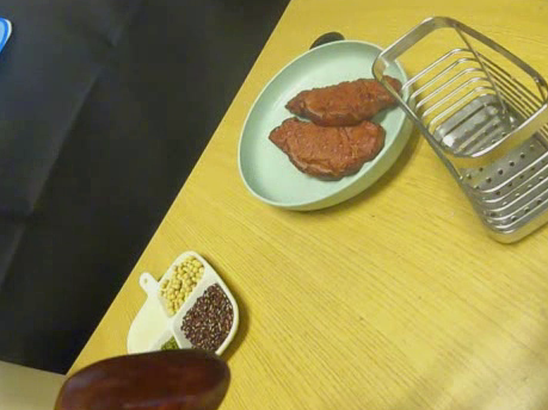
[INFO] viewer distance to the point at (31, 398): 0.293 metres
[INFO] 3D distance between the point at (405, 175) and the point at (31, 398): 0.435 metres
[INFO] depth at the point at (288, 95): 0.434 metres
